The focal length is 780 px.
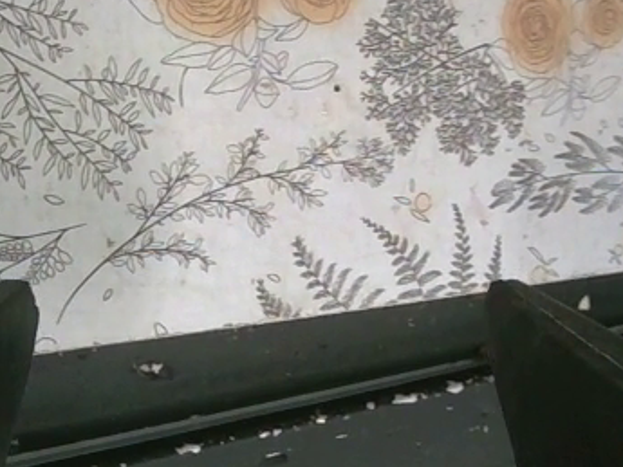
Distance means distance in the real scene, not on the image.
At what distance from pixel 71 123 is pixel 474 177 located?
0.159m

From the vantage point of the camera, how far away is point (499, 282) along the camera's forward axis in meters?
0.154

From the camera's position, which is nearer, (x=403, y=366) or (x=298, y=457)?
(x=298, y=457)

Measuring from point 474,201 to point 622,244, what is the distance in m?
0.095

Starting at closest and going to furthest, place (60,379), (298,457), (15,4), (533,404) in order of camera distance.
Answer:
1. (533,404)
2. (15,4)
3. (60,379)
4. (298,457)

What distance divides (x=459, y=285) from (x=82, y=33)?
173 millimetres

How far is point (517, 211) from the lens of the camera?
322mm

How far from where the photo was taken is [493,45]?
0.304 meters

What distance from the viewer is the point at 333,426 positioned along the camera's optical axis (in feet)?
0.939

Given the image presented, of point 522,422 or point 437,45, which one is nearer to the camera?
point 522,422

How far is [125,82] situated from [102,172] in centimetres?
2.8

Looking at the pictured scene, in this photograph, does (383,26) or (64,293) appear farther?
(383,26)

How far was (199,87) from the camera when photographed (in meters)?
0.241

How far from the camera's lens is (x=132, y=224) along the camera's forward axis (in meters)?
0.235

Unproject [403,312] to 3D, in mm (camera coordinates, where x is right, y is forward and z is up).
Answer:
(35, 303, -30)

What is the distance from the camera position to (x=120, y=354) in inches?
9.55

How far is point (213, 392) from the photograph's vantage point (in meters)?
0.263

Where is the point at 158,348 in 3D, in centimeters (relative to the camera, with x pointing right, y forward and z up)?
(-4.9, 24.9, -3.7)

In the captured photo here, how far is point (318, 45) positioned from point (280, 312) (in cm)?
9.2

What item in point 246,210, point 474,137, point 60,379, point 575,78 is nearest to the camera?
point 60,379

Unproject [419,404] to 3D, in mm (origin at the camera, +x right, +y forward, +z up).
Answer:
(41, 307, -66)

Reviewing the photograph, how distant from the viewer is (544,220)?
0.332m

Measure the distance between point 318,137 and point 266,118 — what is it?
0.021 metres
